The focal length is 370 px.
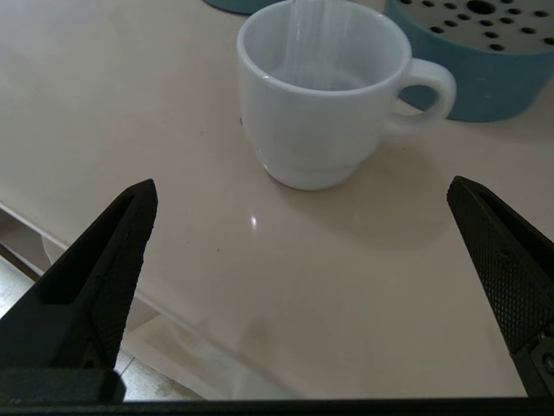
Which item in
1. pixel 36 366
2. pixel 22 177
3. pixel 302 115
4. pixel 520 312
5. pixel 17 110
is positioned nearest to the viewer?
pixel 36 366

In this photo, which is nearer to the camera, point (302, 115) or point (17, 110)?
point (302, 115)

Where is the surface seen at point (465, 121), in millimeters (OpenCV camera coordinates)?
(133, -61, 264)

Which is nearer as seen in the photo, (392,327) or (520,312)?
(520,312)

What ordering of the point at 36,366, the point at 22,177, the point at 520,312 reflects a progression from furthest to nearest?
the point at 22,177
the point at 520,312
the point at 36,366

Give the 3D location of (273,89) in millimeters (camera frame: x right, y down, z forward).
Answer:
(-1, -53, 170)

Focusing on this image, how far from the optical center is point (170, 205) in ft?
0.739

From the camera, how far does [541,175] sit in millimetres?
238

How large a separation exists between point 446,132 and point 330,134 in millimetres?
121

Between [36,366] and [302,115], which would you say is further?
[302,115]

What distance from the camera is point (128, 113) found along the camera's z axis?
0.892 ft

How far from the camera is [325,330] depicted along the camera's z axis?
0.183m

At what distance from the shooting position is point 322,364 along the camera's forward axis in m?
0.174

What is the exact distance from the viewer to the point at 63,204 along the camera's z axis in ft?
0.739

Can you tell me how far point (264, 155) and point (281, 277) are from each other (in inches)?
2.71

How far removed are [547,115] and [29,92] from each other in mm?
385

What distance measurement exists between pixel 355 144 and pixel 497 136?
0.128 metres

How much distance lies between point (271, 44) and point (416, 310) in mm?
158

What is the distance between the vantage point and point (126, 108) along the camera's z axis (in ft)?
0.903

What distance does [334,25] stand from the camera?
8.07 inches

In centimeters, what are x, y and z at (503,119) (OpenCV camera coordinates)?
(16.1, -6.3, 26.7)

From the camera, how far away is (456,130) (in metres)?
0.262

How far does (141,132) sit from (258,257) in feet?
0.423
